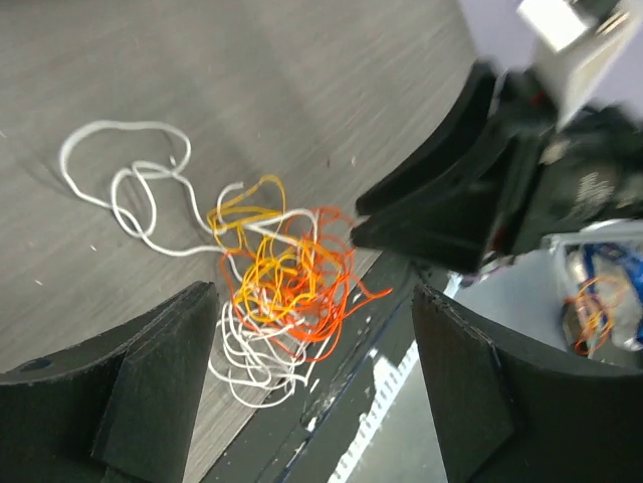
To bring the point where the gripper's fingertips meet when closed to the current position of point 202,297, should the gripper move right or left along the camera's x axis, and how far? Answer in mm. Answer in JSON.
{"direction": "left", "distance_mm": 36}

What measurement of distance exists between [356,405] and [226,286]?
18.0 centimetres

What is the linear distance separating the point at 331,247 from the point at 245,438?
17.7cm

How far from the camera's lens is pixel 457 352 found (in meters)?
0.100

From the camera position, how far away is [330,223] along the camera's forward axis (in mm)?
376

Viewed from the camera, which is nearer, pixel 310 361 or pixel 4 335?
pixel 4 335

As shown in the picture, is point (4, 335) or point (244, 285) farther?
point (244, 285)

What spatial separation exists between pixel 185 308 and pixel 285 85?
287 mm

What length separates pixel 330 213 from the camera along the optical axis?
14.84 inches

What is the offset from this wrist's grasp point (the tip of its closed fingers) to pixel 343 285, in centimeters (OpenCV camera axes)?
(2.3, 2.2, 22.9)

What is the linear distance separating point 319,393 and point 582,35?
314 mm

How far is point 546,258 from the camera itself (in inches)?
28.18

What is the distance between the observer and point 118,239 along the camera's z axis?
25.5 centimetres

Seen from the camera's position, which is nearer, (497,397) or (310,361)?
(497,397)

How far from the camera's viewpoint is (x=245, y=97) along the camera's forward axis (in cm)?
32.3

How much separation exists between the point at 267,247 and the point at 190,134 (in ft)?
0.346

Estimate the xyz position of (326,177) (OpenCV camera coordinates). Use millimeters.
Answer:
(3, -63, 376)

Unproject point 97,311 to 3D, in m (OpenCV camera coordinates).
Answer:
(-0.140, 0.042, 0.244)

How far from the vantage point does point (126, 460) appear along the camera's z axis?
0.079 m

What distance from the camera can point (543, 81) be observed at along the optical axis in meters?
0.188

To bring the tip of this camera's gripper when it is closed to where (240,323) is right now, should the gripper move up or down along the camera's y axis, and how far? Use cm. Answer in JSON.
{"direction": "down", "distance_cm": 4.3}

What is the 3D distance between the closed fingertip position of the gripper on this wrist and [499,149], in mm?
107

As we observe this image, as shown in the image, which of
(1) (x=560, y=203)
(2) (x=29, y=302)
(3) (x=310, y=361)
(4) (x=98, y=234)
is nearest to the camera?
(1) (x=560, y=203)

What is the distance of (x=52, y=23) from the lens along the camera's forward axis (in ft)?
0.778

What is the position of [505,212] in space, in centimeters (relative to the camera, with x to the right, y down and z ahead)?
(9.5, -1.6, 20.4)

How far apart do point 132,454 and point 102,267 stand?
196 mm

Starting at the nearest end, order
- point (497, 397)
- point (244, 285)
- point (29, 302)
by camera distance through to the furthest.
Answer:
point (497, 397) < point (29, 302) < point (244, 285)
